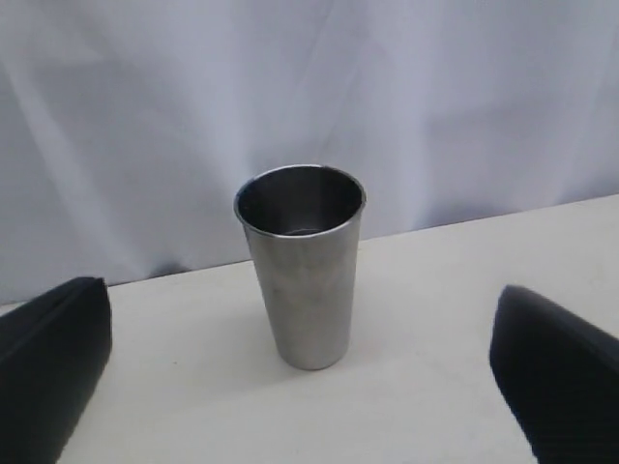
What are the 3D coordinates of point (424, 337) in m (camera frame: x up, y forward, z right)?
(-0.109, 0.407, 0.099)

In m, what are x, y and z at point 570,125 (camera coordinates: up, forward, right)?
(0.087, 0.493, 0.269)

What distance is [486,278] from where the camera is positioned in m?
0.459

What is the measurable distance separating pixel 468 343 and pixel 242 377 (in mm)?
189

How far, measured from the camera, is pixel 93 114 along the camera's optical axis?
0.391 m

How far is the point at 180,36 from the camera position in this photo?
1.213 ft

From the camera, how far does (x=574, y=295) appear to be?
0.433m

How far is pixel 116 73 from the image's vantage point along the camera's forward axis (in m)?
0.377

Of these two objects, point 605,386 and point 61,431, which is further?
point 61,431

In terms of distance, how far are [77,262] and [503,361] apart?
17.62 inches

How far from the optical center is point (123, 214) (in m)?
0.451

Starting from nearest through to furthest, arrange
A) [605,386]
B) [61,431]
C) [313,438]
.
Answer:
1. [605,386]
2. [61,431]
3. [313,438]

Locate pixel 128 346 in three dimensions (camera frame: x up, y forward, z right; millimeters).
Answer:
(-121, 426, -160)

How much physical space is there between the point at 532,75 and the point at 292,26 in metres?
0.234

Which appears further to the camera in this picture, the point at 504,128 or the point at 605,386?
the point at 504,128

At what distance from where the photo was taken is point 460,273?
46.8cm

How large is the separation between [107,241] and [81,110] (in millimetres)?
135

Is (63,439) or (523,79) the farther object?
(523,79)

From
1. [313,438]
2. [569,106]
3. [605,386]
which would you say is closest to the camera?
[605,386]

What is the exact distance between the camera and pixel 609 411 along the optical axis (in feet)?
0.260

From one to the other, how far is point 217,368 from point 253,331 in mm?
47

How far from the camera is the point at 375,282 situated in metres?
0.468

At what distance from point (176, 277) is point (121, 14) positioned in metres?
0.259
